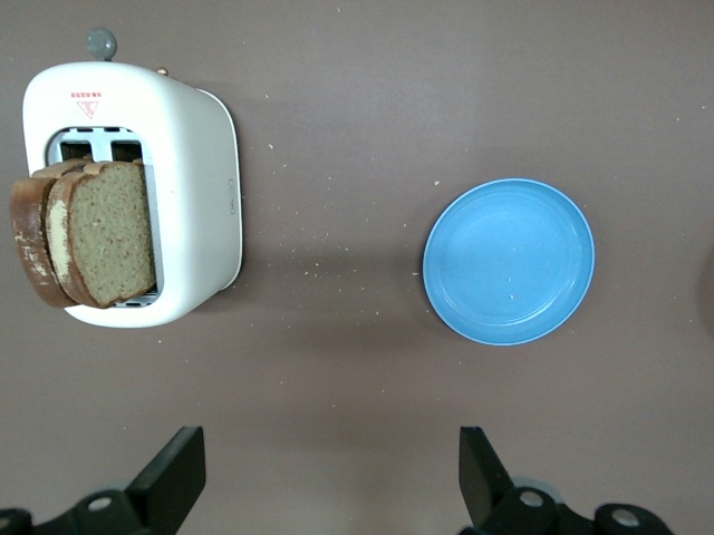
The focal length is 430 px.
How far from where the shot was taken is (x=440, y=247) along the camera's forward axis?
20.03 inches

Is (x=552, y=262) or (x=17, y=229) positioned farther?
(x=552, y=262)

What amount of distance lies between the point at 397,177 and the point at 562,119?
196mm

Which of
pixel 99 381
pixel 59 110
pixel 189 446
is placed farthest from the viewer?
pixel 99 381

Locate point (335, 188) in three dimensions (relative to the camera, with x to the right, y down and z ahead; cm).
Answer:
(-3.0, -9.8, 50.7)

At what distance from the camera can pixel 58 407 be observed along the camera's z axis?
581 millimetres

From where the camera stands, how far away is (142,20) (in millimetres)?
470

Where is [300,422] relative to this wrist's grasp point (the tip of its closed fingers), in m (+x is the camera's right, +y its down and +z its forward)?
(-0.070, 0.140, 0.414)

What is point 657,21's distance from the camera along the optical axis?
1.510ft

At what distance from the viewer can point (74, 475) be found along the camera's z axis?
60.5cm

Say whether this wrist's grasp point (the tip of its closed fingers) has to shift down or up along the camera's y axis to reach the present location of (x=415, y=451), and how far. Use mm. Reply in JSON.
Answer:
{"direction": "down", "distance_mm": 181}

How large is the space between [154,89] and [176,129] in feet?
0.11

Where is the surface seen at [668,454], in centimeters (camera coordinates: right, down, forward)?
(41.4, 24.5, 57.6)

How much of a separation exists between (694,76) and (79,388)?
2.744 ft

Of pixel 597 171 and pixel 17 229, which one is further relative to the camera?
pixel 597 171

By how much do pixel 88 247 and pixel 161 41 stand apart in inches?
11.55

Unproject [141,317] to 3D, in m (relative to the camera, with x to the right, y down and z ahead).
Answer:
(-0.193, 0.039, 0.377)

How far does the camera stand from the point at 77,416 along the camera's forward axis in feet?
1.92

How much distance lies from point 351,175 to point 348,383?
0.870 ft

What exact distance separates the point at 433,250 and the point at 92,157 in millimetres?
350

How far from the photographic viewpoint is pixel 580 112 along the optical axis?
482 millimetres

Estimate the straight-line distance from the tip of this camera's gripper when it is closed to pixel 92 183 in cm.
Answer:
26.2

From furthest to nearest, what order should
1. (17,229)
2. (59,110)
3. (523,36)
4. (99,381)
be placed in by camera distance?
1. (99,381)
2. (523,36)
3. (59,110)
4. (17,229)

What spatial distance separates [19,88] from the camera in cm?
48.9

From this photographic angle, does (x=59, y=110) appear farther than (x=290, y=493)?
No

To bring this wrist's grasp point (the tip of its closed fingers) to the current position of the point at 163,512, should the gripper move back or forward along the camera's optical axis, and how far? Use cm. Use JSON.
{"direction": "back", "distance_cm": 4.5}

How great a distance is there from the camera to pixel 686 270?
1.706 feet
